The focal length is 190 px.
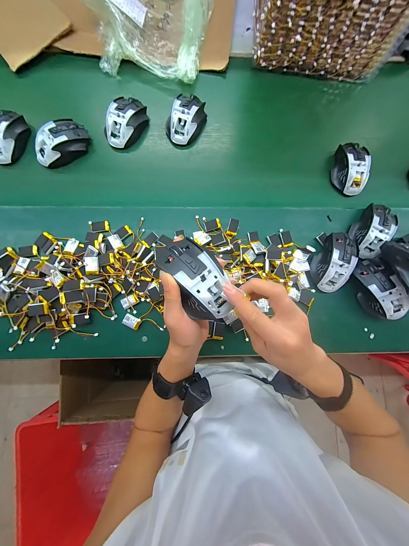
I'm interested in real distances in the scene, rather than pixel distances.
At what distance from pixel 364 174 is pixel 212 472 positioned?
0.596m

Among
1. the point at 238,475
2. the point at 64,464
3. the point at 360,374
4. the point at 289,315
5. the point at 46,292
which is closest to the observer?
the point at 289,315

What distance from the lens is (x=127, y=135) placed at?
40.5cm

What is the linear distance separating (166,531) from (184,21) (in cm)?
89.6

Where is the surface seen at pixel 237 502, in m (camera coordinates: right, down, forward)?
(0.036, 0.253, 0.206)

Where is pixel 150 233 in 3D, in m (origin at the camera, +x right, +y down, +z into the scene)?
(-0.109, -0.079, 0.376)

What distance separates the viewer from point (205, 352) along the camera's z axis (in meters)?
0.359

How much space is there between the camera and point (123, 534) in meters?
0.184

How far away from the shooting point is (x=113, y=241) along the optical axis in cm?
36.0

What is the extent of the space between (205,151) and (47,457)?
127.4 centimetres

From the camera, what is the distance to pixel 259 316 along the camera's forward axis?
0.652ft

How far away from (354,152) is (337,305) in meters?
0.323

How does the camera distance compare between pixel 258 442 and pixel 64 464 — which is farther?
pixel 64 464

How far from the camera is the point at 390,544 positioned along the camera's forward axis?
162 mm

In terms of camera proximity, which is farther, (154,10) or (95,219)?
(154,10)

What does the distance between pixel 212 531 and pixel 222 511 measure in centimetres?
2.1

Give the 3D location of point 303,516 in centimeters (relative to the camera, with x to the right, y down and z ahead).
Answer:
(9.7, 23.9, 18.4)

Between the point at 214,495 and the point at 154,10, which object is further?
the point at 154,10

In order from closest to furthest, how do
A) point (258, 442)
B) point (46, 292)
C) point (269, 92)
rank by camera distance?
1. point (258, 442)
2. point (46, 292)
3. point (269, 92)

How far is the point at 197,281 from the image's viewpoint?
8.60 inches

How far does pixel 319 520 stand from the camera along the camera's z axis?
0.179m

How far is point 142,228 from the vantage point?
383 mm

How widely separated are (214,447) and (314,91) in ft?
2.486
